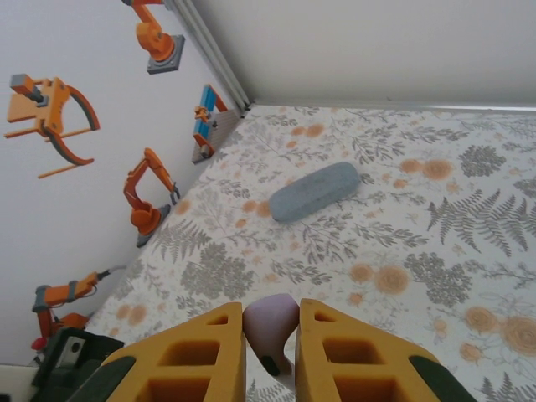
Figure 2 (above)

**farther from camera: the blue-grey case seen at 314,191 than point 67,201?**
No.

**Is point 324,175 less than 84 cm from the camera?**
Yes.

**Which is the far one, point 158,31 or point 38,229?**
point 158,31

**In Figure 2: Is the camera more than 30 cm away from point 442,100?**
Yes.

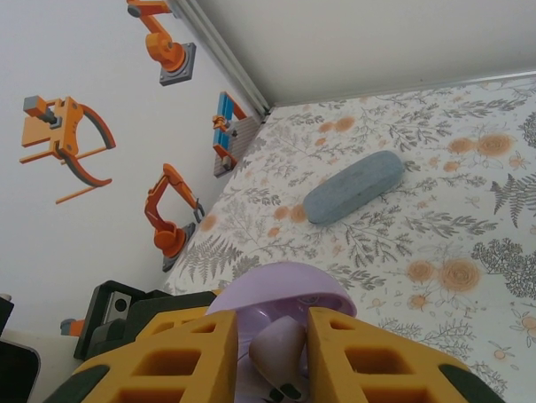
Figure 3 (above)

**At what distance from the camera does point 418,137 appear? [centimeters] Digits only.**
54.2

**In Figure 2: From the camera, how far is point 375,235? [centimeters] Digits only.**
48.9

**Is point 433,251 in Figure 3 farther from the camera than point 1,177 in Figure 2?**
No.

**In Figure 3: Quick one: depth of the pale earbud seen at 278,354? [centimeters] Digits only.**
9.1

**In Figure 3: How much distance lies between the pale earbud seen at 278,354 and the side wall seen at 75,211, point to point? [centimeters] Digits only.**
63.9

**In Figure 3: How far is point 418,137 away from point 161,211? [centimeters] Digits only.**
52.0

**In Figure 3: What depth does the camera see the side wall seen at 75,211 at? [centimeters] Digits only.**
62.5

